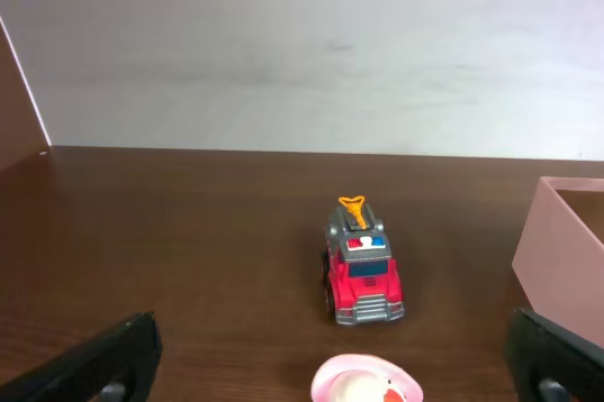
Along the gripper's pointing direction, the red fire truck at pixel (360,273) lies ahead of the fingertips by 170 millimeters.
To reach the red fire truck at pixel (360,273), the hand has to go right.
Measured from the fingertips, the container at pixel (583,267) is 234 millimeters away.
The side offset from the fingertips to the pink-hatted duck toy at pixel (366,383) works out to 18 millimeters to the right.
The remaining forward travel before the fingers are even with the pink-hatted duck toy at pixel (366,383) is 73 millimeters.
